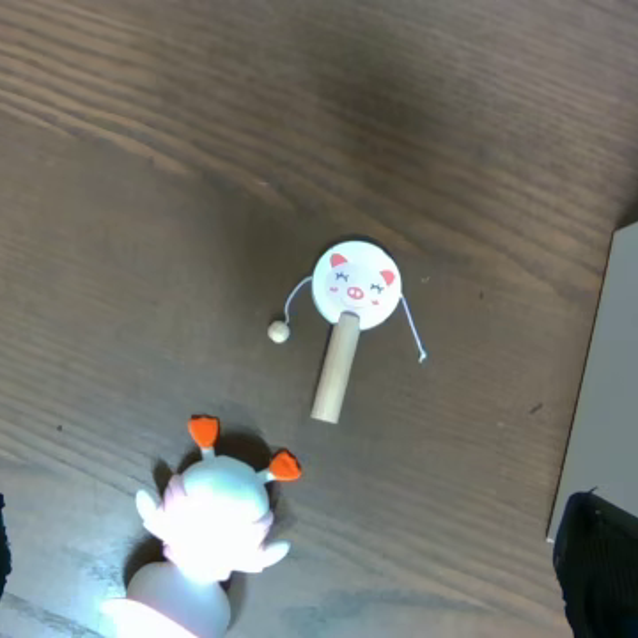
How far is the pink-white toy seen at x=211, y=516 from my fingertips, in centimeters?
18.4

